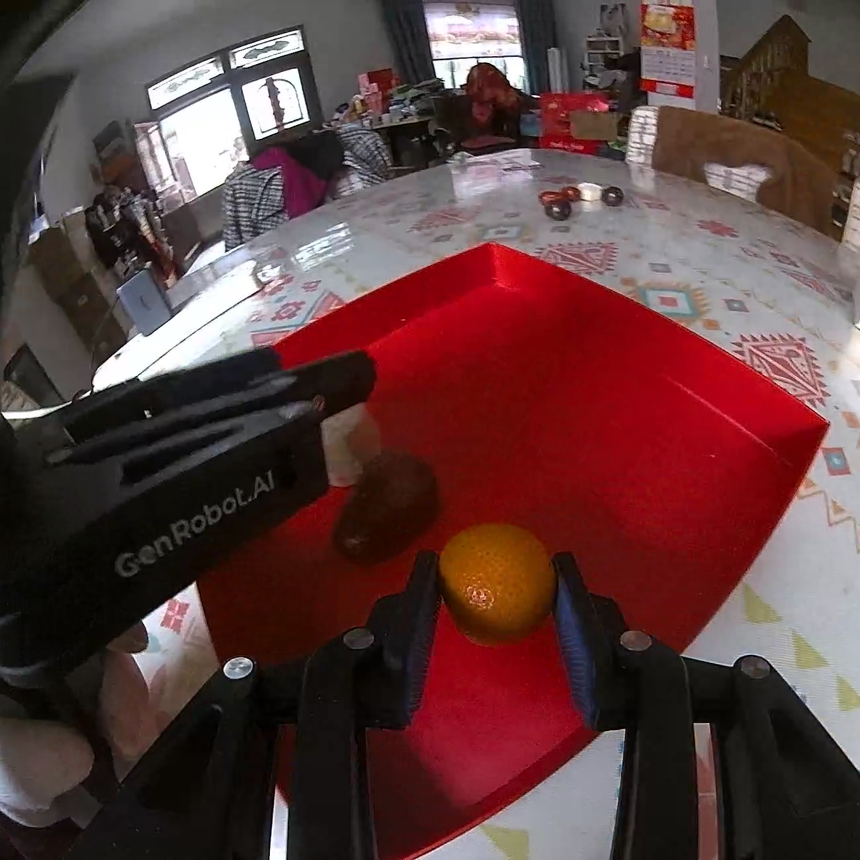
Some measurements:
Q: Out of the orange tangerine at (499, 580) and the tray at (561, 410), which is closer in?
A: the orange tangerine
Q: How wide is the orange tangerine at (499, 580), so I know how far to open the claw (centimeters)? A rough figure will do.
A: 3 cm
